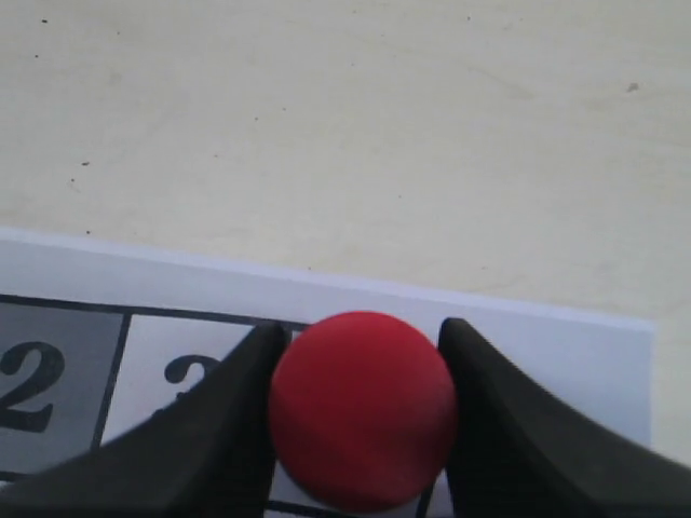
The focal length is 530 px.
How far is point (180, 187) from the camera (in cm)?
15.2
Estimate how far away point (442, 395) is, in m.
0.095
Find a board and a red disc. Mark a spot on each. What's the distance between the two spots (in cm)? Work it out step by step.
Board: at (113, 328), depth ≈ 14.2 cm
Red disc: at (363, 412), depth ≈ 9.3 cm
Gap across the image ≈ 6.5 cm
Depth gap = 14.2 − 9.3 = 4.9 cm
Distance = √(gap across the image² + depth gap²) = √(6.5² + 4.9²) = 8.1 cm
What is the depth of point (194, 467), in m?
0.061
